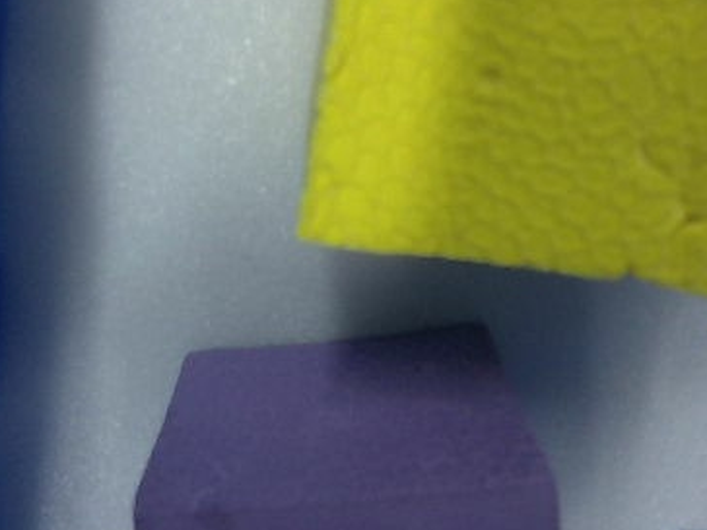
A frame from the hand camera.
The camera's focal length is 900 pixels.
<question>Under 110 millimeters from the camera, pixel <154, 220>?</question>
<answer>No</answer>
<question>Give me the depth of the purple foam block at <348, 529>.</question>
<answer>127 millimeters</answer>
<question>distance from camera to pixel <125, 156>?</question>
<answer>165 millimeters</answer>
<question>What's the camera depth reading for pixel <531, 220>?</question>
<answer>108 millimeters</answer>
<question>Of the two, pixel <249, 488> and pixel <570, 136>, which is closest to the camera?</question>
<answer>Pixel <570, 136></answer>
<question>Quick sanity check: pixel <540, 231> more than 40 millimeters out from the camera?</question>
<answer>Yes</answer>
